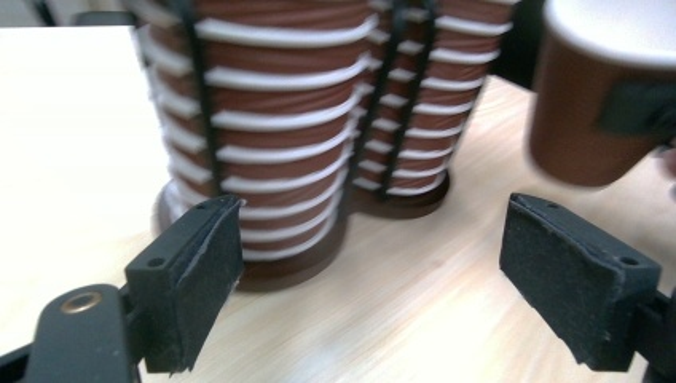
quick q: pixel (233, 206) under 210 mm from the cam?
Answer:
yes
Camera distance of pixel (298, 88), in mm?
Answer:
It's 116 mm away.
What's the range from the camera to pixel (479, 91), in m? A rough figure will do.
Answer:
I'd estimate 0.20 m.
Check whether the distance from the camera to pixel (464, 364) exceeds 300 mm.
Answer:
no
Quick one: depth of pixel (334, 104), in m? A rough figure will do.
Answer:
I'd say 0.13 m.
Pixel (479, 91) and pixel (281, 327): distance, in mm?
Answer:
About 167 mm, straight-line.
